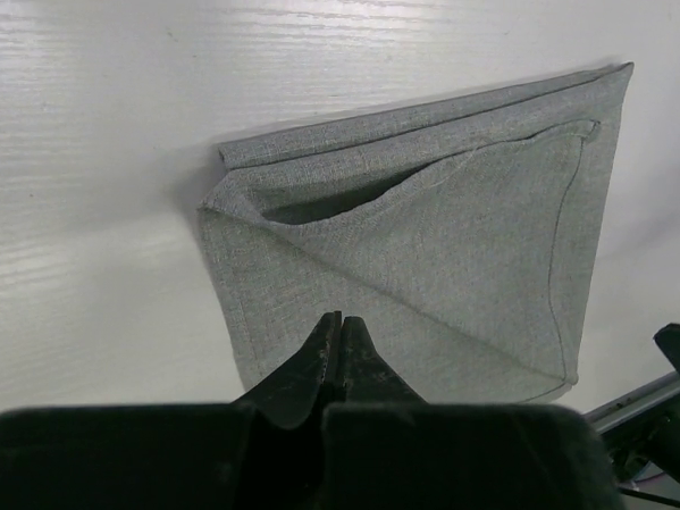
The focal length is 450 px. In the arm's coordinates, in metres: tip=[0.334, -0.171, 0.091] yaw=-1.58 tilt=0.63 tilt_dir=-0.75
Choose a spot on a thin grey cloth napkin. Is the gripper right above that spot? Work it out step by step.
Thin grey cloth napkin: at (439, 222)
Where the gripper would land: (277, 247)
Gap right in the image ≈ 0.091 m
Gap up in the image ≈ 0.000 m
Image right, in the arm's axes = (cos(yaw), sin(yaw)) = (cos(-1.58), sin(-1.58)) = (-0.009, -1.000)
Image up, in the arm's axes = (-sin(yaw), cos(yaw)) = (1.000, -0.009)
Move = gap right × image right + gap up × image up = 0.091 × (-0.009, -1.000) + 0.000 × (1.000, -0.009) = (-0.001, -0.091) m
Target = tip + move = (0.334, -0.171) + (-0.001, -0.091) = (0.333, -0.262) m
Length of the move = √((-0.001)² + (-0.091)²) = 0.091 m
Lined up (within 0.02 m)? 0.091 ≥ 0.02, so no
